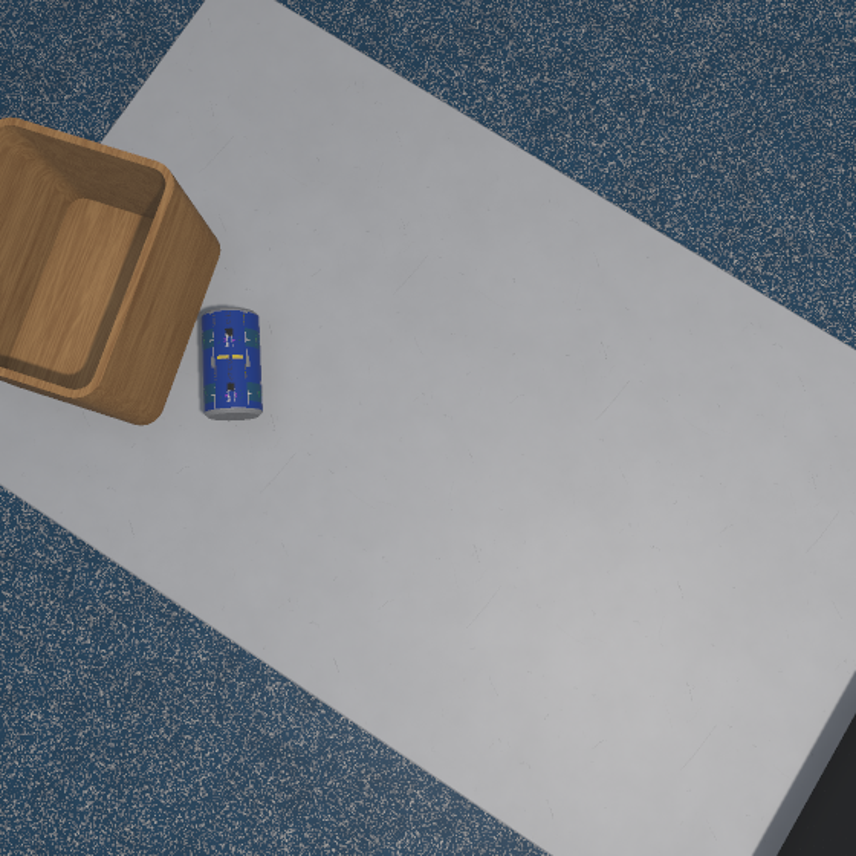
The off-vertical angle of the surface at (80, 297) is 90°.
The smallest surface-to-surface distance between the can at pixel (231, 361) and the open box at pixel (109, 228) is 1.8 centimeters.
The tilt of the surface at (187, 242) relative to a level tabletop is 90°.
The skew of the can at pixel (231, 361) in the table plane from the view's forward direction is 3°.
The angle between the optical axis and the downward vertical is 8°.
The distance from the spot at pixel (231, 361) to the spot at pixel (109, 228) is 25.1 centimeters.
